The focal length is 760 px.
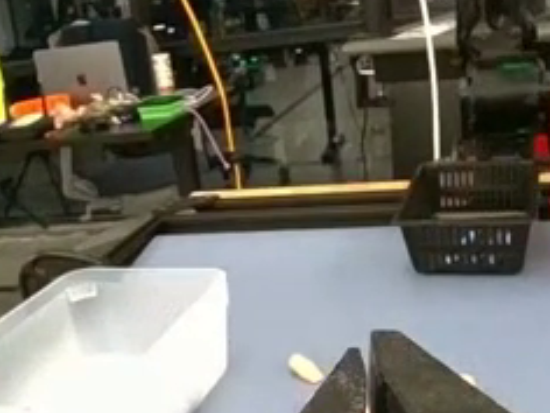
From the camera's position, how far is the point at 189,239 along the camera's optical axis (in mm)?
796

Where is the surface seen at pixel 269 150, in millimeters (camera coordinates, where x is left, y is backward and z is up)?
(28, -3899, 282)

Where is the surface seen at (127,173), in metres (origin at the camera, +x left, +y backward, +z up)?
(0.601, -3.093, 0.129)

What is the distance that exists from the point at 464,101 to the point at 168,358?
0.395 metres

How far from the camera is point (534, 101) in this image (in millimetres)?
669

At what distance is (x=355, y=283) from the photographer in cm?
62.4

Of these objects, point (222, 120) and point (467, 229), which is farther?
point (222, 120)

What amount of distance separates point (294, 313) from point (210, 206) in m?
0.315

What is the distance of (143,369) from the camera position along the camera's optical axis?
1.301 feet

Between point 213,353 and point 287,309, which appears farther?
point 287,309

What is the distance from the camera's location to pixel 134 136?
7.096ft

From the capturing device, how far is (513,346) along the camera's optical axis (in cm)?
49.1

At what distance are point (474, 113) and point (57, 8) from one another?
3293 millimetres

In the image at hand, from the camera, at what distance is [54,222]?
4.012 m

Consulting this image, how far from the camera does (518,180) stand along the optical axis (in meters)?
0.708

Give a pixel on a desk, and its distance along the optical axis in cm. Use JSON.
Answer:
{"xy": [31, 138], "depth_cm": 214.9}

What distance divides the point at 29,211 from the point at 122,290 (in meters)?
3.686

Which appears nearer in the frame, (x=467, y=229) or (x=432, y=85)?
(x=467, y=229)
